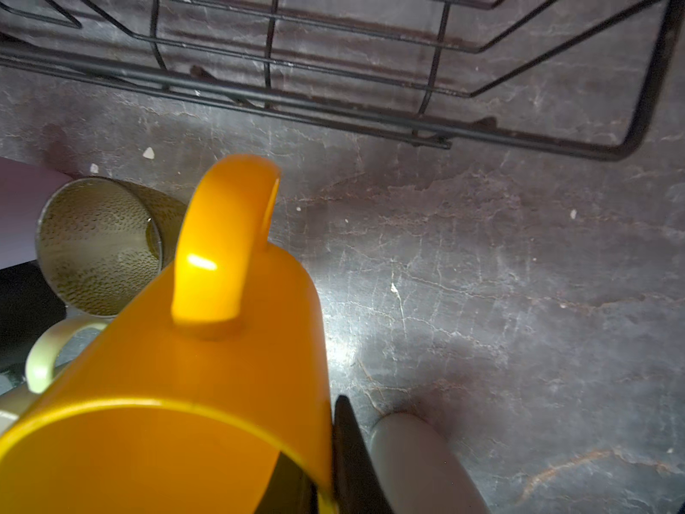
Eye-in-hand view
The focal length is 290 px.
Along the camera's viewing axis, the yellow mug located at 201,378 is 61 mm out.
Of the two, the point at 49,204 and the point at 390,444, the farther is the point at 390,444.
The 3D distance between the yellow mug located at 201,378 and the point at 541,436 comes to 292 mm.
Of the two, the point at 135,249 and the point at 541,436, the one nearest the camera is the point at 135,249.
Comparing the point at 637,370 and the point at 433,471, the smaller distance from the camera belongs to the point at 433,471.
